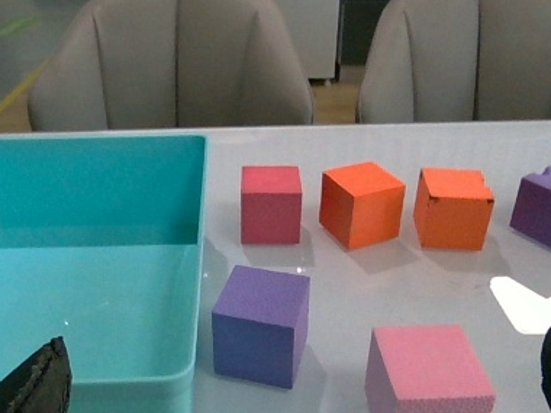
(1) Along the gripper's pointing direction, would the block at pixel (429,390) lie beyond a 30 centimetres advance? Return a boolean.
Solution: false
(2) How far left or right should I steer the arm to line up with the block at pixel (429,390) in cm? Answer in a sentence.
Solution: It's 10.3 centimetres right.
